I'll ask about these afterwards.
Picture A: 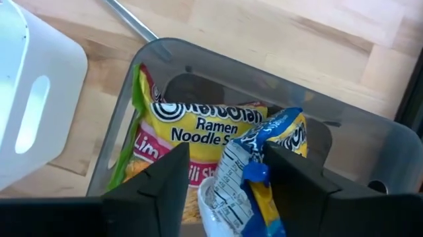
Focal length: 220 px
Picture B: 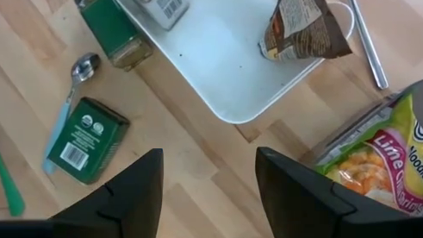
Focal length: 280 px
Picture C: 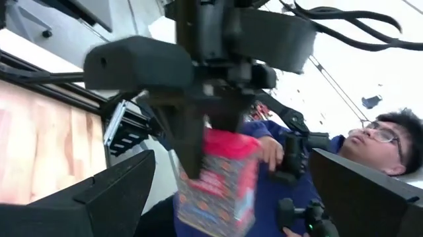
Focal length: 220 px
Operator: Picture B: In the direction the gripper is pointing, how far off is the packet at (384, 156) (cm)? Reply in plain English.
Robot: Along where the gripper points, the separation between its tips and the packet at (384, 156) is 8.9 cm.
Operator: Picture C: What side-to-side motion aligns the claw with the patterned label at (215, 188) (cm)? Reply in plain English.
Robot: The TCP must translate sideways to align with the patterned label at (215, 188), by 0.9 cm left.
